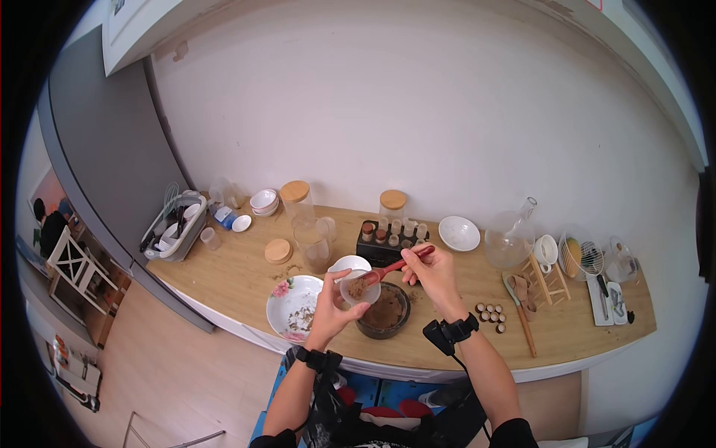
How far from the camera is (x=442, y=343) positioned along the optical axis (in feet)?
1.13

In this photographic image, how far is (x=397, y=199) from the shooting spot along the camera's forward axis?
727 millimetres

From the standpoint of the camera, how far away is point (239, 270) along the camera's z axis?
2.257 ft

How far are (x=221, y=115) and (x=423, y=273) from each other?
2.07m

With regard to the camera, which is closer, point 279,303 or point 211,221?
point 279,303

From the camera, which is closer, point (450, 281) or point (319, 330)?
point (450, 281)

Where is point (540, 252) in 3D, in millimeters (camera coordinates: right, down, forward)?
(594, 91, 611)

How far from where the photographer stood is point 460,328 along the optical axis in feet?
0.99

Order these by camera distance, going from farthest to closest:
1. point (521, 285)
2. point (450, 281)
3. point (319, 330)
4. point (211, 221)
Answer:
point (211, 221) > point (521, 285) > point (319, 330) > point (450, 281)

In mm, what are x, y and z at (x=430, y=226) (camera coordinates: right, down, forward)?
(219, 4, 760)

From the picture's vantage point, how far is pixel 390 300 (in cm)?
57.3

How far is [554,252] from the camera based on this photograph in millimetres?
601

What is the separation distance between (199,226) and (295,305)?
55.9cm

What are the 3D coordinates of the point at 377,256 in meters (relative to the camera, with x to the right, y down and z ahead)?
(0.035, 0.092, 0.682)

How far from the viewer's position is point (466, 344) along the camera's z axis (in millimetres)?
308

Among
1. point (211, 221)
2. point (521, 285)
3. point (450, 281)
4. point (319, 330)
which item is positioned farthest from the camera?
point (211, 221)

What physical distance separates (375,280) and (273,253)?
1.478 feet

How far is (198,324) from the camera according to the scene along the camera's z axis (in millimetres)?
1029

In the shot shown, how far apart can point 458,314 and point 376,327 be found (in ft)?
0.80

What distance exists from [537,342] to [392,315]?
0.47m

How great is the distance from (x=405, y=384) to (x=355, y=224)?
81.2cm

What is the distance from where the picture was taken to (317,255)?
64.9 centimetres
